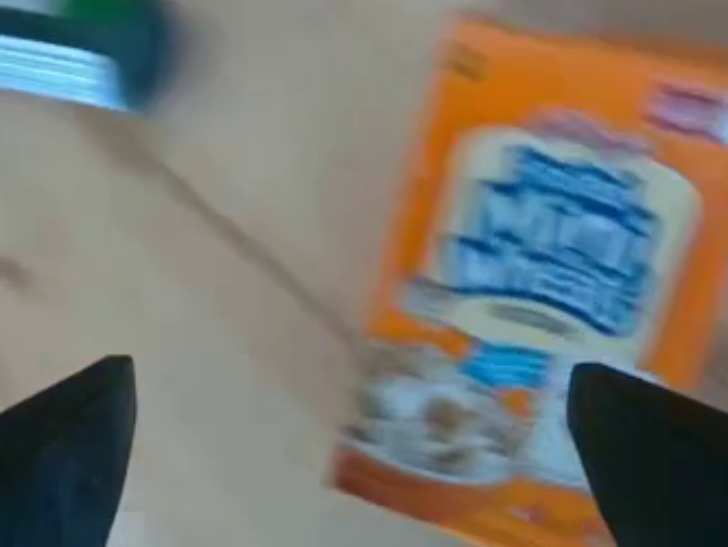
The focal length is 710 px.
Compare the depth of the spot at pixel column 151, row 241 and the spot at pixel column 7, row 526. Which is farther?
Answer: spot at pixel column 151, row 241
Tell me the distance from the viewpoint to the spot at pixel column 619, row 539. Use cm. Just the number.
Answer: 9.8
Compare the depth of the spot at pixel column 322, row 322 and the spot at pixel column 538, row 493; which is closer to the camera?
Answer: spot at pixel column 538, row 493
